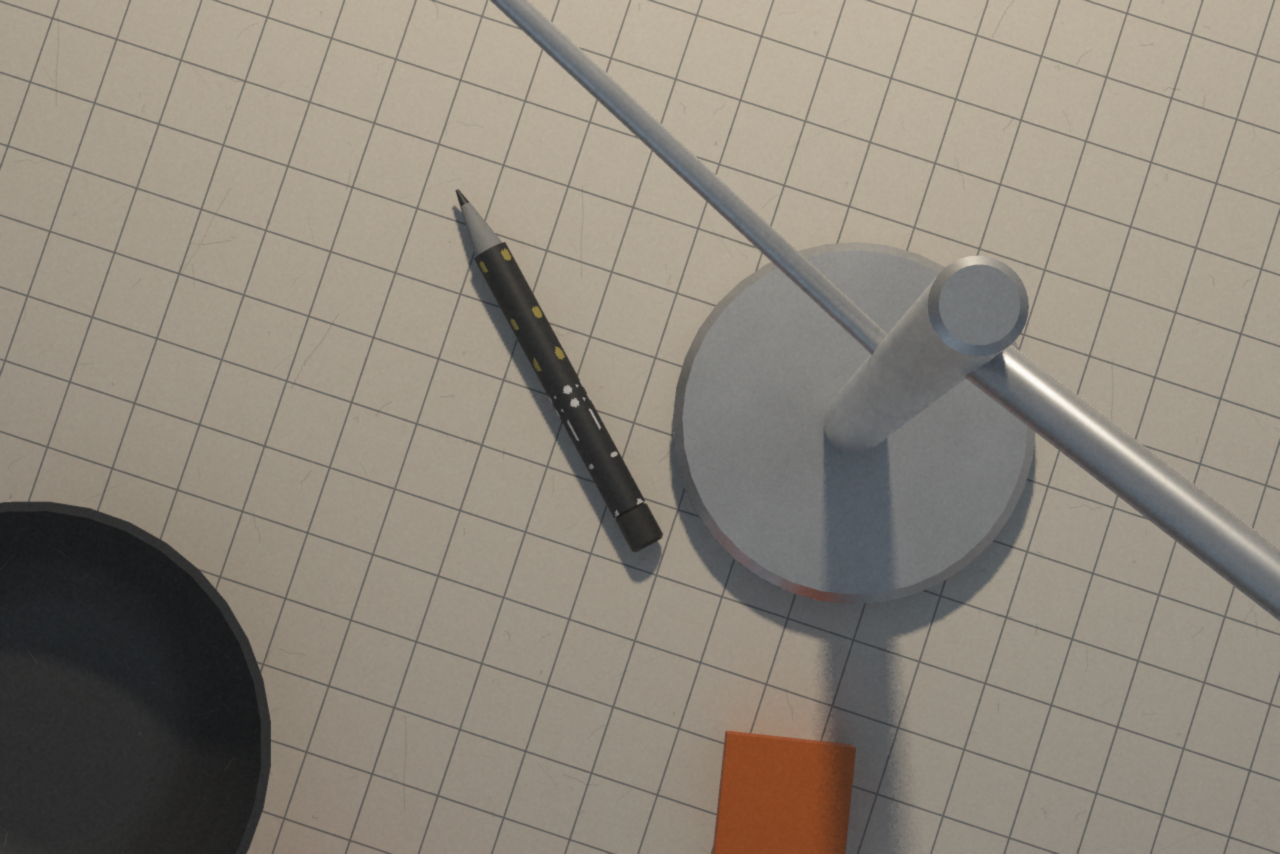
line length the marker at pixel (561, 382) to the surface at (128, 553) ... 14.5 cm
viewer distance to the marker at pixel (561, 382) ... 83.6 cm
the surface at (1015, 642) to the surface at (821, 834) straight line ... 9.0 cm
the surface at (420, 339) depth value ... 84.9 cm
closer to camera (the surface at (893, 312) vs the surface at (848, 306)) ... The surface at (848, 306)
